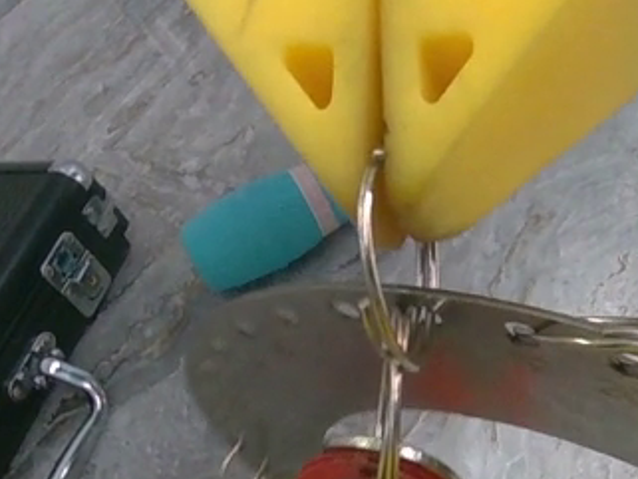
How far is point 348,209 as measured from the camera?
7.4cm

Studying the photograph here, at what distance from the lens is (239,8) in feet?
0.246

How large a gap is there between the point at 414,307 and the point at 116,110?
0.509 meters

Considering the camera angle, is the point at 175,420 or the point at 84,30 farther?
the point at 84,30

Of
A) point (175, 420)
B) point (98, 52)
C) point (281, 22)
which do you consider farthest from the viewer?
point (98, 52)

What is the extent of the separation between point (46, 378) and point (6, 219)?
0.267 feet

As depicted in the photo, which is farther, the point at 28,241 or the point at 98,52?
the point at 98,52

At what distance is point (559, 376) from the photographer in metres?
0.082

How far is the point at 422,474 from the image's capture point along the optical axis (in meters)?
0.087

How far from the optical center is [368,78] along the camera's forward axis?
2.83 inches

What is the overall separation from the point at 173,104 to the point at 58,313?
191 millimetres

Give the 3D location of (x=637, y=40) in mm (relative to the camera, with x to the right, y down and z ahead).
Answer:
(32, -20, 77)

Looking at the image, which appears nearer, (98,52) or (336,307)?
(336,307)

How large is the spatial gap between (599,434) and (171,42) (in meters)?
0.547

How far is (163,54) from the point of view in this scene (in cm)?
58.3

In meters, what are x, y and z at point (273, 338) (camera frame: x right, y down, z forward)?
(-0.005, 0.012, 0.092)

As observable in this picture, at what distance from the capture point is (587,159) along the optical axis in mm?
374

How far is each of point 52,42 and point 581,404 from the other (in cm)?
64.8

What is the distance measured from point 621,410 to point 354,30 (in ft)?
0.163

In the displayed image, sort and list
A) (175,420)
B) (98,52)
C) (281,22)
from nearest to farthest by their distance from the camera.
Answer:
1. (281,22)
2. (175,420)
3. (98,52)

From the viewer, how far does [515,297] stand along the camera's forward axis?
1.116 ft

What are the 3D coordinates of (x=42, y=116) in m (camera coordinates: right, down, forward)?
(-0.196, -0.088, 0.589)

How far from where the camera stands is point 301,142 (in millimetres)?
74
